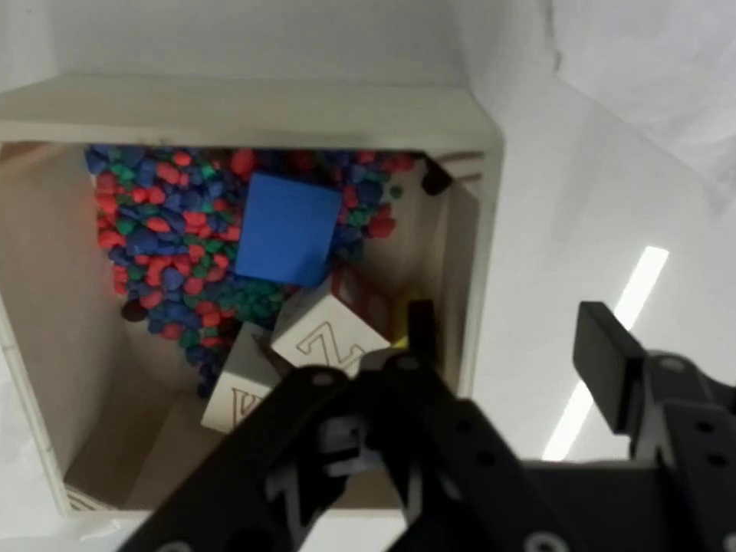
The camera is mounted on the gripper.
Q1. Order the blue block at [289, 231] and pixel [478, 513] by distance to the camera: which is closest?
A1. Pixel [478, 513]

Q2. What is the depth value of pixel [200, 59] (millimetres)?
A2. 187 millimetres

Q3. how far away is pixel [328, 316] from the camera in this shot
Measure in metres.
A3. 0.183 metres

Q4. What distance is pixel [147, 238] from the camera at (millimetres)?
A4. 200 millimetres

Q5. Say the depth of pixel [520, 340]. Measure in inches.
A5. 9.2 inches

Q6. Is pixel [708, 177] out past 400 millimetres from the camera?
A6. Nope

